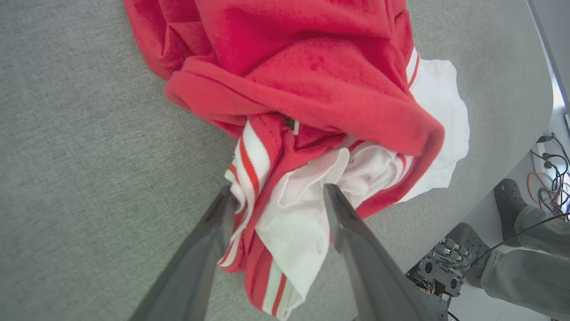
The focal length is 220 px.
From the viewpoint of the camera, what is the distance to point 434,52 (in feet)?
0.75

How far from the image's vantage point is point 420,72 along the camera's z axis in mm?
201

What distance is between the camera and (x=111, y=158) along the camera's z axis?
0.12m

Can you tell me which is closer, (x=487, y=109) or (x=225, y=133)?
(x=225, y=133)

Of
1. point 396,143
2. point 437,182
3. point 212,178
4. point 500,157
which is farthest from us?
point 500,157

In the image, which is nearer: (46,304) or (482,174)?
(46,304)

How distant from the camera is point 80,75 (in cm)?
12.4

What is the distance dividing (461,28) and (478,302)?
872mm

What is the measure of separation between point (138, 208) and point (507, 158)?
0.42 metres

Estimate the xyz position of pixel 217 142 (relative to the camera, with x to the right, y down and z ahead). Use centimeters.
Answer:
(-4.4, -0.7, 14.6)

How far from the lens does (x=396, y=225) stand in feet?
0.66

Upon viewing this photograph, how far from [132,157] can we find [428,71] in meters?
0.25

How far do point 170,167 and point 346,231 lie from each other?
0.11 metres

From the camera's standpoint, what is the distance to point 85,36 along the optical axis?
12.7 centimetres

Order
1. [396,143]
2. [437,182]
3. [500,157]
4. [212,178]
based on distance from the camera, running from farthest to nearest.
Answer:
[500,157], [437,182], [212,178], [396,143]

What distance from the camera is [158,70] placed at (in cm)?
13.1

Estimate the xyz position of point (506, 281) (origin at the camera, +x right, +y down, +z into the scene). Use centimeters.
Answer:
(62.8, 36.0, 57.8)

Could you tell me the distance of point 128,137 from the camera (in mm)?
129

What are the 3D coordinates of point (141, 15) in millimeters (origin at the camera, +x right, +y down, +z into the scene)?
(-82, -79, 122)

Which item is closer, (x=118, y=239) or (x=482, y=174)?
(x=118, y=239)

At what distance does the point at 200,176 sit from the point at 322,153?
8.1cm

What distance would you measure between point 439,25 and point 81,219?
1.183 feet

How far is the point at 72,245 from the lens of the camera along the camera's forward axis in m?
0.12
